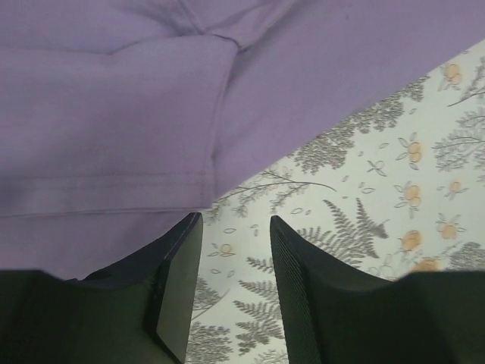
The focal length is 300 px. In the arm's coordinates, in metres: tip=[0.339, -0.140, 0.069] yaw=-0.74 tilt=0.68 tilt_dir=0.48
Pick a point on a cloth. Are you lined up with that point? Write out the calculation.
Cloth: at (142, 106)
Going straight down, the gripper lands at: (219, 200)
Gap right in the picture ≈ -0.042 m
Gap up in the picture ≈ 0.056 m
Picture right, in the arm's axes = (cos(yaw), sin(yaw)) = (cos(-0.74), sin(-0.74)) = (0.738, -0.674)
Picture up, in the arm's axes = (-sin(yaw), cos(yaw)) = (0.674, 0.738)
Move = gap right × picture right + gap up × picture up = -0.042 × (0.738, -0.674) + 0.056 × (0.674, 0.738) = (0.007, 0.070) m
Goal = tip + move = (0.339, -0.140) + (0.007, 0.070) = (0.346, -0.070) m
Length of the move = √(0.007² + 0.070²) = 0.070 m
Lined up (within 0.02 m)? 0.070 ≥ 0.02, so no
